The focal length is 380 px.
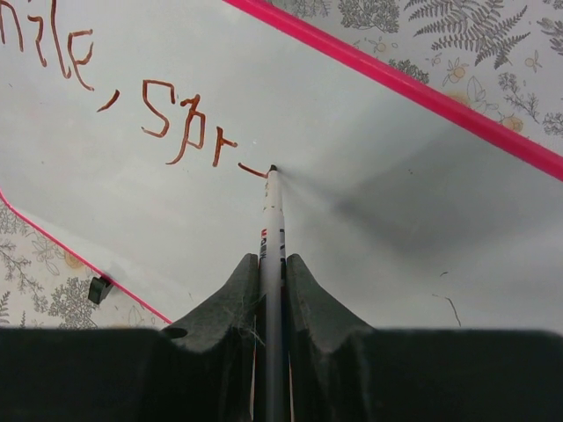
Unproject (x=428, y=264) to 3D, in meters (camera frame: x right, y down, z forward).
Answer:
(0.070, 0.025, 0.180)

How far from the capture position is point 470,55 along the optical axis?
14.97 inches

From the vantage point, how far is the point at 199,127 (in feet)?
0.642

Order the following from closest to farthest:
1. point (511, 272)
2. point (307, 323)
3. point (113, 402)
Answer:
point (113, 402)
point (307, 323)
point (511, 272)

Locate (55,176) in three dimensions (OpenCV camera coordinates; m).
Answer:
(-0.178, -0.027, 0.295)

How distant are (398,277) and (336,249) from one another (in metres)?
0.034

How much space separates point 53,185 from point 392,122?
278mm

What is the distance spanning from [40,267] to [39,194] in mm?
122

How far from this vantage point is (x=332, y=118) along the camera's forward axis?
6.26 inches

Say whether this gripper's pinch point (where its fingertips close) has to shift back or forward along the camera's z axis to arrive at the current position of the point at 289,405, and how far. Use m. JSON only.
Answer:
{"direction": "back", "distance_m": 0.058}

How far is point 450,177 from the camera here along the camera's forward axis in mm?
151

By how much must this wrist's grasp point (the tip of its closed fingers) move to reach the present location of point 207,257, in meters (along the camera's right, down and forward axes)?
(-0.048, 0.012, 0.114)

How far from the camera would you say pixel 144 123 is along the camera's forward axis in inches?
8.41

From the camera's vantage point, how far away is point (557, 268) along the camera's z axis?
0.505 ft

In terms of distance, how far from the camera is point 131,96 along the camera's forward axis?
0.674ft

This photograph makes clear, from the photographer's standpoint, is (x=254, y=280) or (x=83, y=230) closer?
(x=254, y=280)

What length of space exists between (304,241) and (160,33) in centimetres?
12.5

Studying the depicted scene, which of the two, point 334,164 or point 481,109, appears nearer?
point 334,164

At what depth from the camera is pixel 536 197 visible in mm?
141

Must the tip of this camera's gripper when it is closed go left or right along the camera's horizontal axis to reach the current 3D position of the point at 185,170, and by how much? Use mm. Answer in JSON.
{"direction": "left", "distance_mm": 52}

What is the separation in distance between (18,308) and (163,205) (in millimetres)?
280

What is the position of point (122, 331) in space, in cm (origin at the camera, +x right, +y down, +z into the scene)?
(-1.4, 1.1, 3.4)

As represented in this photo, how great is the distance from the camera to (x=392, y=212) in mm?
172

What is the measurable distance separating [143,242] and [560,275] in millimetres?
259

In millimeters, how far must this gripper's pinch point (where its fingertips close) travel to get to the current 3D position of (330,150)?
56

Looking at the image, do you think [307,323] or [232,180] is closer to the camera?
[307,323]

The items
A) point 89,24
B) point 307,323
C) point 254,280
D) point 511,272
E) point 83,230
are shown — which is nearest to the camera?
point 307,323
